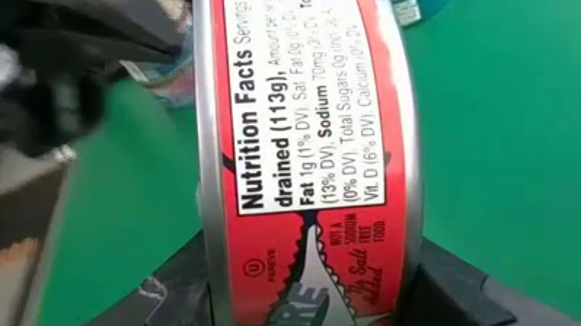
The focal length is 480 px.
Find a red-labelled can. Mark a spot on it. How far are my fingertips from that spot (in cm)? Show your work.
Where the fingertips would meet: at (310, 242), depth ≈ 10.9 cm
Red-labelled can: at (312, 191), depth ≈ 7.2 cm
Ahead = object depth − fingertip depth = 7.2 − 10.9 = -3.7 cm
Right of the fingertips ≈ -0.3 cm
Down from the fingertips ≈ -1.4 cm
Distance = √(ahead² + right² + down²) = √((-3.7)² + (-0.3)² + (-1.4)²) = 4.0 cm
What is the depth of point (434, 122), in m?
0.331
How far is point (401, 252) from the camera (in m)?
0.076
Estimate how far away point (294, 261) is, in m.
0.073
